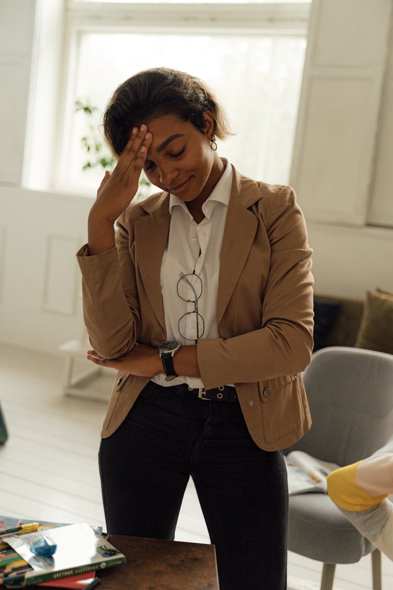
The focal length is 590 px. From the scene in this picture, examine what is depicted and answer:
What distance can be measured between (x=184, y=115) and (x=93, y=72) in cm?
383

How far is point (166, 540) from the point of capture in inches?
45.2

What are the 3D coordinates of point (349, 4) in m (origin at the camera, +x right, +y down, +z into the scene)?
(0.90, -1.71, 3.48)

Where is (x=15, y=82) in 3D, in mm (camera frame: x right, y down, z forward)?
(-1374, -1619, 4500)

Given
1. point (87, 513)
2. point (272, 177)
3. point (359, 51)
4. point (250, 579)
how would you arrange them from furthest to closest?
1. point (272, 177)
2. point (359, 51)
3. point (87, 513)
4. point (250, 579)

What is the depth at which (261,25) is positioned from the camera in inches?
159

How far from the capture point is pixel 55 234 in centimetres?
456

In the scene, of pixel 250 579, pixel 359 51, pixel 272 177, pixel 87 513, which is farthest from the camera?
pixel 272 177

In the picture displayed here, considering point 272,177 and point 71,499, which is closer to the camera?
point 71,499

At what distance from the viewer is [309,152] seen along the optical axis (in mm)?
3643

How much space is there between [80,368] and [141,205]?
3.25m

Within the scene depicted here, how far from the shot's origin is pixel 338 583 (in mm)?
2170

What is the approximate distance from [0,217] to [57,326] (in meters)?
1.00

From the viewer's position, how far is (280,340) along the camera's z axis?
1.19 m

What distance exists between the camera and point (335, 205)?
142 inches

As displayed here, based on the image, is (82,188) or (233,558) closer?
(233,558)

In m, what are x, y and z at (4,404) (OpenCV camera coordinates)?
(-1.16, 0.66, 3.58)

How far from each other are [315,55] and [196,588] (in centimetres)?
330

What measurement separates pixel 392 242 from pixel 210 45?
6.46 feet

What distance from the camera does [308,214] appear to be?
3688mm

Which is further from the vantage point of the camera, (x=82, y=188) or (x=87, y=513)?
(x=82, y=188)

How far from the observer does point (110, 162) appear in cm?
400

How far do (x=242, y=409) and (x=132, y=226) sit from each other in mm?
487
